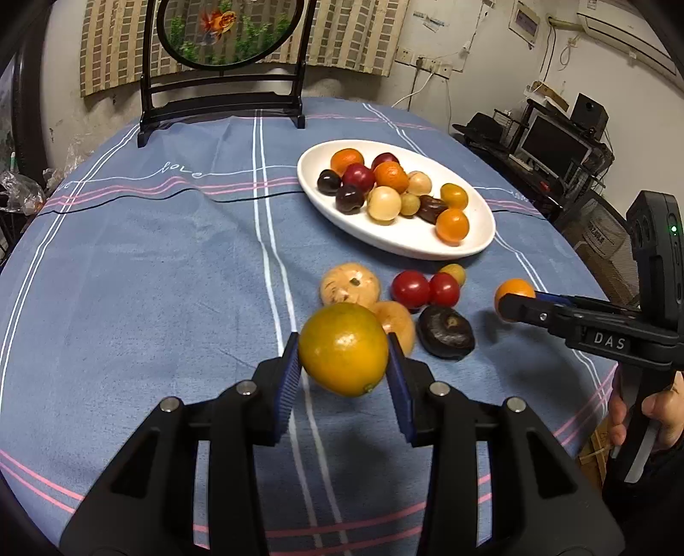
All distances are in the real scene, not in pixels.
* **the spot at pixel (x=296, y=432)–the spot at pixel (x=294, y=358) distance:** 6.7 cm
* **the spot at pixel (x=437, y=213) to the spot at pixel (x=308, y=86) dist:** 107.8 cm
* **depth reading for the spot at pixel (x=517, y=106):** 111.3 cm
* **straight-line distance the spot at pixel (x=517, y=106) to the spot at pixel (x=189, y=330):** 186.7 cm
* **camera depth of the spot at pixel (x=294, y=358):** 9.9 cm
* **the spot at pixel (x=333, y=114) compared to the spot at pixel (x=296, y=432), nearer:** The spot at pixel (x=296, y=432)
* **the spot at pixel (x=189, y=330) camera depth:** 16.1 cm
